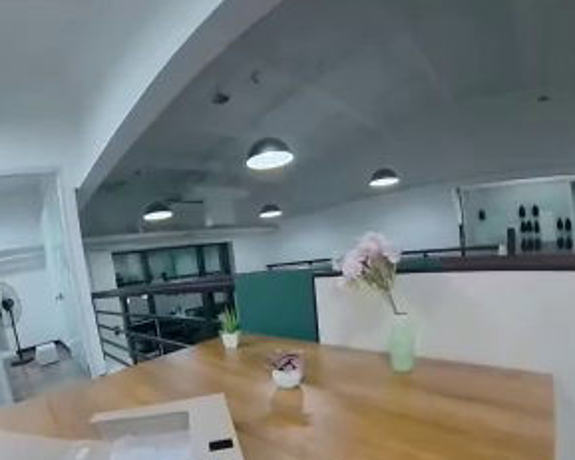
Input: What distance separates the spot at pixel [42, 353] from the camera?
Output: It's roughly 323.9 centimeters from the lens.
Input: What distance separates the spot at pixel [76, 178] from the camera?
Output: It's roughly 277.4 centimeters from the lens.
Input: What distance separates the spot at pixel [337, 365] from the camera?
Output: It's roughly 68.4 centimeters from the lens.
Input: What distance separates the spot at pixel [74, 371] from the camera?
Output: It's roughly 286.1 centimeters from the lens.
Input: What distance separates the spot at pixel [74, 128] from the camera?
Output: It's roughly 285.2 centimeters from the lens.
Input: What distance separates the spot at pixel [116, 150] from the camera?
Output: It's roughly 229.6 centimeters from the lens.
